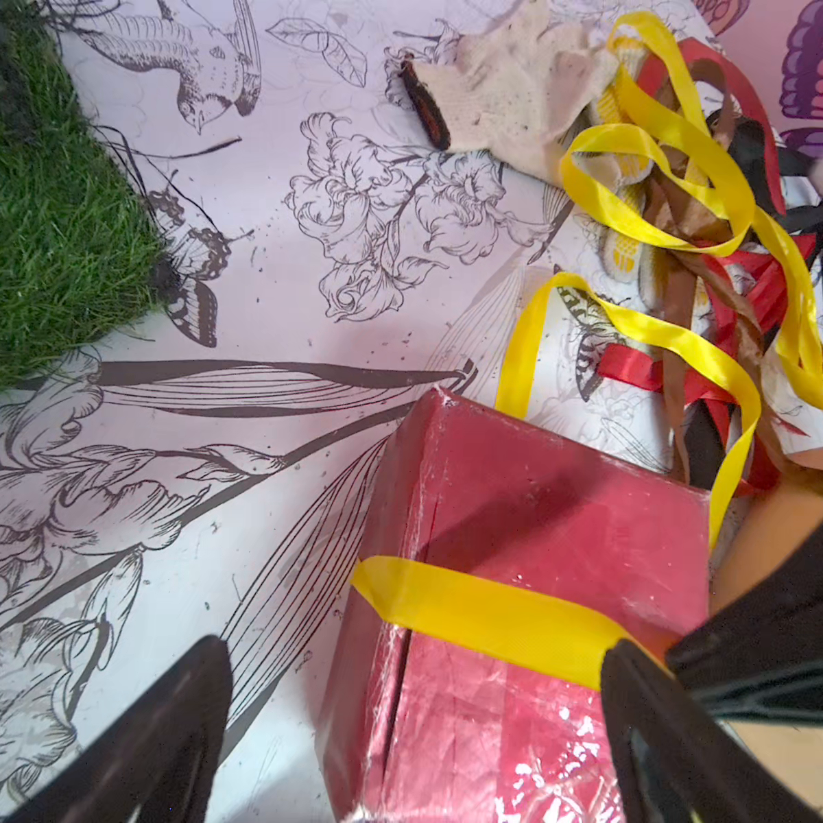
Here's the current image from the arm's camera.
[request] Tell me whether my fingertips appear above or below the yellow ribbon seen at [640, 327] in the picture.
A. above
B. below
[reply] B. below
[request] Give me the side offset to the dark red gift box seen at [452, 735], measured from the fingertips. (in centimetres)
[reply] 1.1 centimetres right.
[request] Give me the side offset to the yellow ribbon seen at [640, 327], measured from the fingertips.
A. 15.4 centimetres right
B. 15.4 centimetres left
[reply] A. 15.4 centimetres right
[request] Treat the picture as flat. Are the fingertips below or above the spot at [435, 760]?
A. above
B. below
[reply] A. above
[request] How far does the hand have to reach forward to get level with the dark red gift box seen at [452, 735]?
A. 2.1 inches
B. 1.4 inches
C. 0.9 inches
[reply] C. 0.9 inches
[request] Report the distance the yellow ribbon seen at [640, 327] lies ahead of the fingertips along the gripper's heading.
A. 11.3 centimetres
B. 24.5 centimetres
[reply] B. 24.5 centimetres
